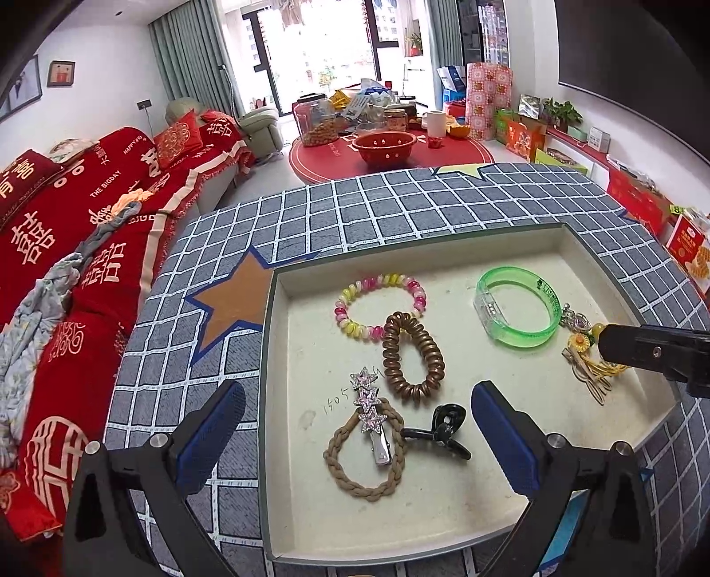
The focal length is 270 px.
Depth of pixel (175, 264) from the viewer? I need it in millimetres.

322 millimetres, roughly.

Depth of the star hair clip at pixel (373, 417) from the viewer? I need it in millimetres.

151 millimetres, roughly.

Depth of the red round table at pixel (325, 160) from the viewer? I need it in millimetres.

806 millimetres, roughly.

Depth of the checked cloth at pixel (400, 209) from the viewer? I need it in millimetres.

318 millimetres, roughly.

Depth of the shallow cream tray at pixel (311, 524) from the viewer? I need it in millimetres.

121 millimetres, roughly.

